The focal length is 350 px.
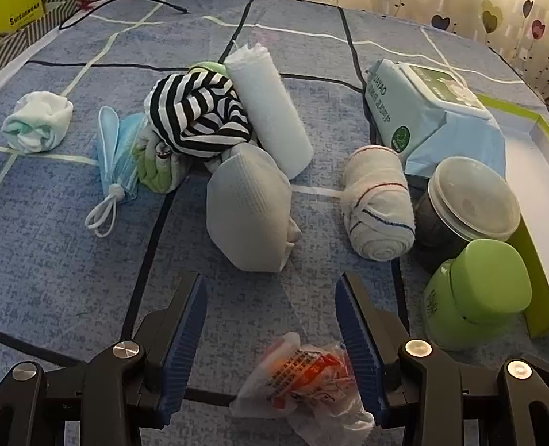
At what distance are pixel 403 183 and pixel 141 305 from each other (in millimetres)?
185

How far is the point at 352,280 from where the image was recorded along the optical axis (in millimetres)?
114

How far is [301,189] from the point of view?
26.7cm

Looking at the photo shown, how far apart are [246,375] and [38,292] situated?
139 millimetres

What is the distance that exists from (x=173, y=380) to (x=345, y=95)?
33.3 cm

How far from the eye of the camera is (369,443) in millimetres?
159

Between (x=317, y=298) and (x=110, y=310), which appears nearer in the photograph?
(x=110, y=310)

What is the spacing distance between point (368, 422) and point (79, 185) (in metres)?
0.252

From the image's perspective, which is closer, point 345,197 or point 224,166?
point 224,166

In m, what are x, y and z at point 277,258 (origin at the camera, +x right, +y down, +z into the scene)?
(0.002, 0.020, 0.200)

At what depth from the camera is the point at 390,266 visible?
0.234 metres

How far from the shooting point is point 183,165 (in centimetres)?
23.2

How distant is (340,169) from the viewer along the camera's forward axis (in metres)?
0.282

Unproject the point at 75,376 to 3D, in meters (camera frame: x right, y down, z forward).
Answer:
(-0.049, 0.039, 0.072)

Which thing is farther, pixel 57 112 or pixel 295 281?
pixel 57 112

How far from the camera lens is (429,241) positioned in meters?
0.219

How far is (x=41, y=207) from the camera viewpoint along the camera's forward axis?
22.6cm
